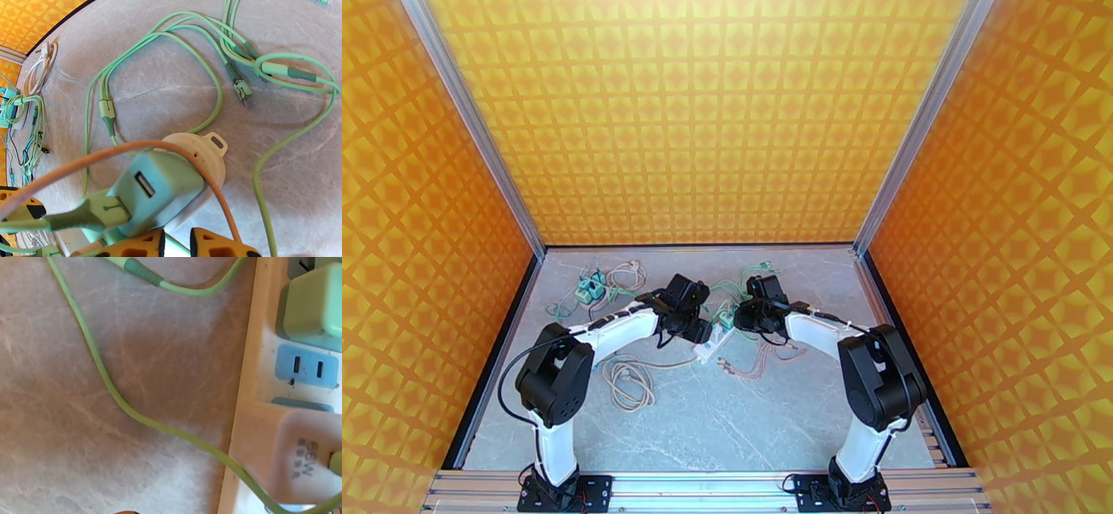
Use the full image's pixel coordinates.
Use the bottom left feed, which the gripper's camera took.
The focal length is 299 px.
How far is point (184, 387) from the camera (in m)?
0.153
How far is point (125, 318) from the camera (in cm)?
14.9
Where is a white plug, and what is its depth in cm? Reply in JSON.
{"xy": [324, 450], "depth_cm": 9.4}
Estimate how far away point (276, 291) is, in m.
0.135
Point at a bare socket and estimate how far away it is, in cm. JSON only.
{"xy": [307, 369], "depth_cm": 13.7}
